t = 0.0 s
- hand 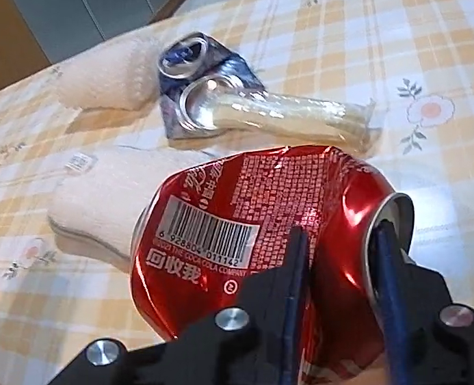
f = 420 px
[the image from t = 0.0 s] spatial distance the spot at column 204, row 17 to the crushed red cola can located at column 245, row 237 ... 41.2 centimetres.
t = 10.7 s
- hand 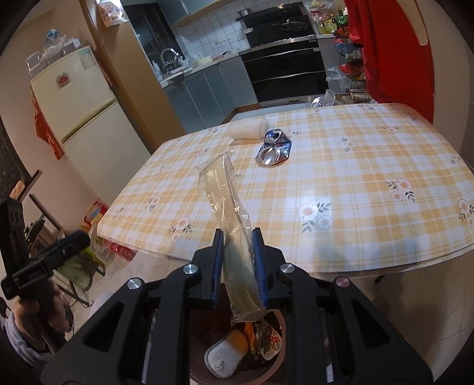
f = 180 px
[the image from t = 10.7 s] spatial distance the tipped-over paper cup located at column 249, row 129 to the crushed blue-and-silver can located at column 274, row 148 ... 14.6 centimetres.
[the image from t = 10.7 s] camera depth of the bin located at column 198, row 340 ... 34.9 centimetres.
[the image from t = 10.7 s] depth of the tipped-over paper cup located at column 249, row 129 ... 53.6 centimetres.
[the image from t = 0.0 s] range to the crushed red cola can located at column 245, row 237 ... 13.3 centimetres.
